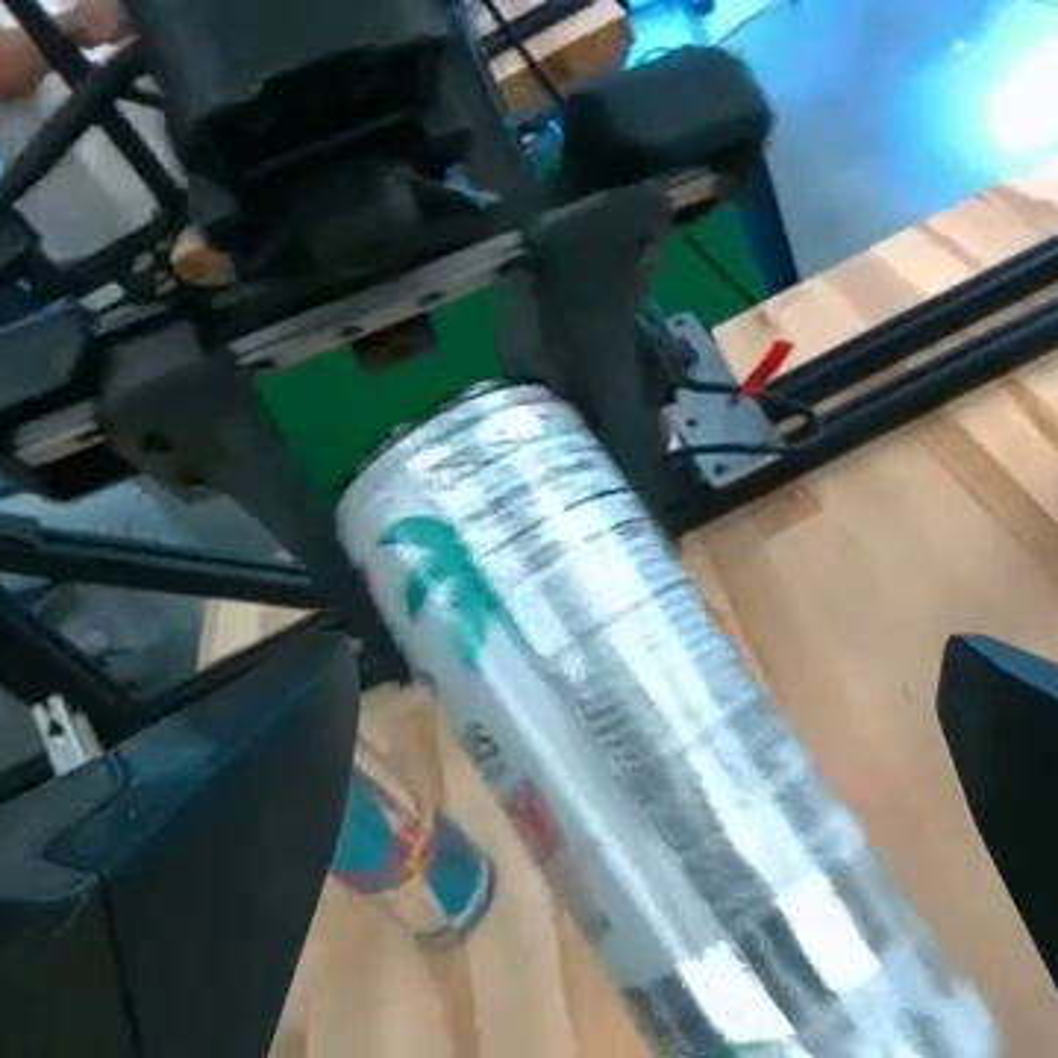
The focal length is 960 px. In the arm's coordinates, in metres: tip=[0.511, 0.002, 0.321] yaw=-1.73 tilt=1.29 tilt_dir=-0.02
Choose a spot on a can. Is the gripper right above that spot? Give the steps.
Can: at (747, 921)
Where the gripper would land: (860, 983)
Offset right in the picture: about -0.014 m
Offset up in the picture: about 0.008 m
Picture right, in the arm's axes = (cos(yaw), sin(yaw)) = (cos(-1.73), sin(-1.73)) = (-0.159, -0.987)
Picture up, in the arm's axes = (-sin(yaw), cos(yaw)) = (0.987, -0.159)
Move = offset right * picture right + offset up * picture up = -0.014 * (-0.159, -0.987) + 0.008 * (0.987, -0.159) = (0.010, 0.013) m
Target = tip + move = (0.511, 0.002) + (0.010, 0.013) = (0.521, 0.015) m
Distance to move = sqrt(0.010^2 + 0.013^2) = 0.016 m
Lined up (within 0.02 m)? 0.016 < 0.02, so yes
